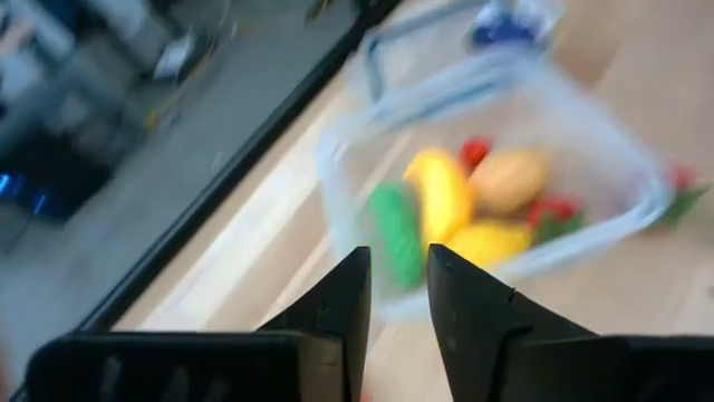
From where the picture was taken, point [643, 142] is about 0.26 m away.
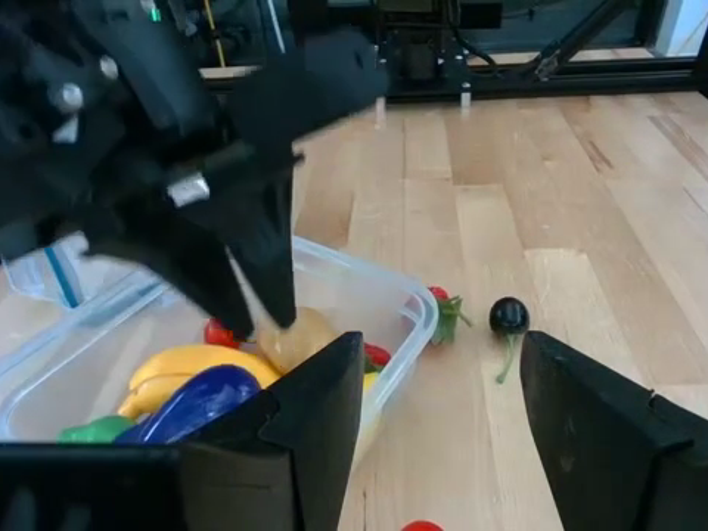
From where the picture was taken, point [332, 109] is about 0.16 m away.
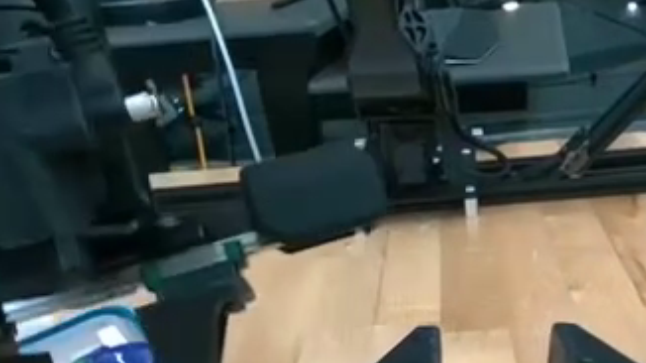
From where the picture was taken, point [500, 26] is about 1.05 m away.
